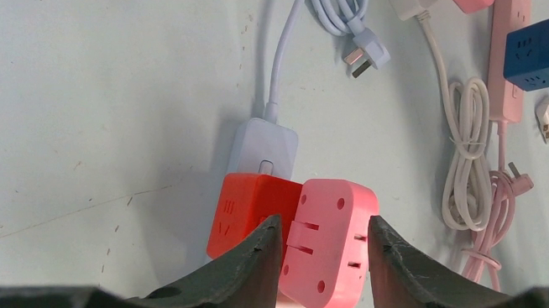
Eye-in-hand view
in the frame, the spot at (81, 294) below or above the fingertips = below
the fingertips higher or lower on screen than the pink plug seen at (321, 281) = higher
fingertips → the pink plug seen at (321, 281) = 3.7 cm
